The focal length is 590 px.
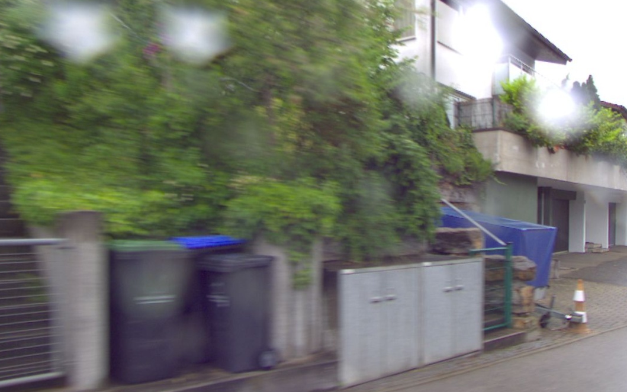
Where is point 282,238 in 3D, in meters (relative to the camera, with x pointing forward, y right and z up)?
(4.99, -0.26, -0.35)

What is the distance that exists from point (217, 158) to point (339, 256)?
1.56 meters

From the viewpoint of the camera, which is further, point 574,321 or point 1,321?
point 574,321

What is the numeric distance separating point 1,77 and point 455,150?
8.59 metres

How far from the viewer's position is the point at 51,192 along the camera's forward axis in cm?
488

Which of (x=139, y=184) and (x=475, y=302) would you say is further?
(x=475, y=302)

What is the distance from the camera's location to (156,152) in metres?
5.56

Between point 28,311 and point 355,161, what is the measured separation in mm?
3311

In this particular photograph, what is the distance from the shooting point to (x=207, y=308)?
4.90 meters

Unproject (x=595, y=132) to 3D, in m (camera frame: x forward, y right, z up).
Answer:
(15.91, 7.61, 1.62)

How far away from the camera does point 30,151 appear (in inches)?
258

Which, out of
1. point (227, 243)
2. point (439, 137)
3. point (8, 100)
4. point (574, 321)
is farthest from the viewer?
point (439, 137)

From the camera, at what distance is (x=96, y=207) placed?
486cm

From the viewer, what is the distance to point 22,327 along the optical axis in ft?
14.4

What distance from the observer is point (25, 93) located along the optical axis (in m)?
7.51

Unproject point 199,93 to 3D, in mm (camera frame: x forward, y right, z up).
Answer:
(5679, -1079, 931)

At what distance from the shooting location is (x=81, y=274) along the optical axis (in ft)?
15.9

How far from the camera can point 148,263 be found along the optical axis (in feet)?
14.3

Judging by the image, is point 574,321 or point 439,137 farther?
point 439,137

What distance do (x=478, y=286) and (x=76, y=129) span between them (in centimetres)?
540

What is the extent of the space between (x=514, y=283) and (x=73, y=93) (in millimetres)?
5991

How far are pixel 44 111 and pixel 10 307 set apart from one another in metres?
3.64

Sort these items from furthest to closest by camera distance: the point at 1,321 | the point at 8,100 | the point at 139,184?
the point at 8,100 > the point at 139,184 > the point at 1,321
